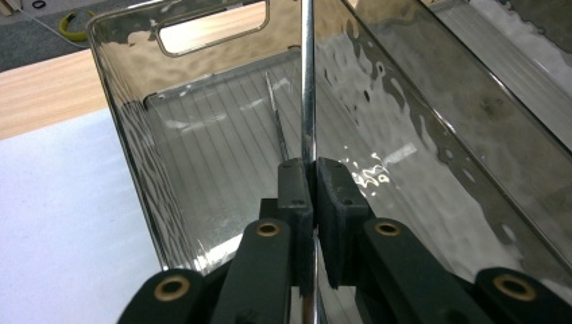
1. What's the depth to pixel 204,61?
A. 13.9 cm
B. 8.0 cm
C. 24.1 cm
C.
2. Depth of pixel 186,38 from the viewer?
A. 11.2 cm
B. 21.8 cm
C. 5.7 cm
B.
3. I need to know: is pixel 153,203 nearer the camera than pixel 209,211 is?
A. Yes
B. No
A.
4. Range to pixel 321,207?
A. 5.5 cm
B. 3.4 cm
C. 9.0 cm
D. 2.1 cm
C.
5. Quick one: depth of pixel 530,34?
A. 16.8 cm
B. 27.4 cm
B.
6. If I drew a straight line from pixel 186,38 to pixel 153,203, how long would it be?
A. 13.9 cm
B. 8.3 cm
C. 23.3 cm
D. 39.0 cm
A.
